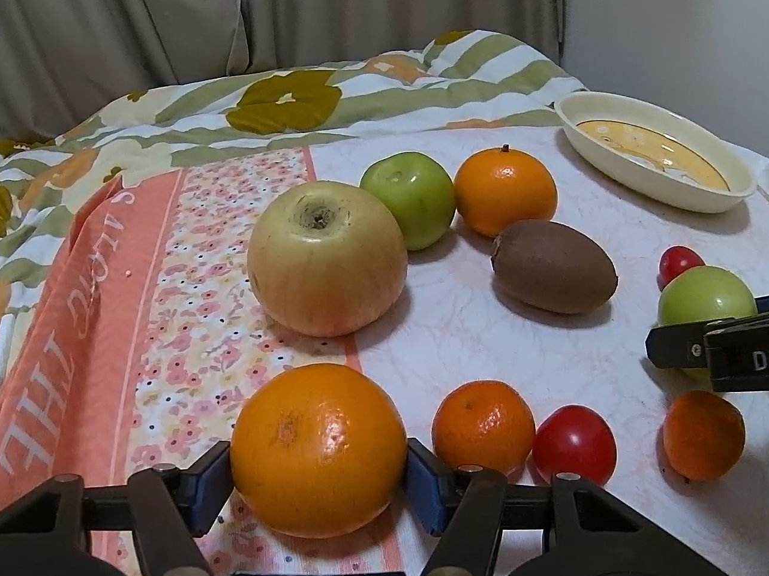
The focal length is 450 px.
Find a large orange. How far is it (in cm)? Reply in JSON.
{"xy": [318, 447], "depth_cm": 12.3}
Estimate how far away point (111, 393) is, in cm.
20.5
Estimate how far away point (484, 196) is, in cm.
21.4
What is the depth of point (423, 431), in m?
0.171
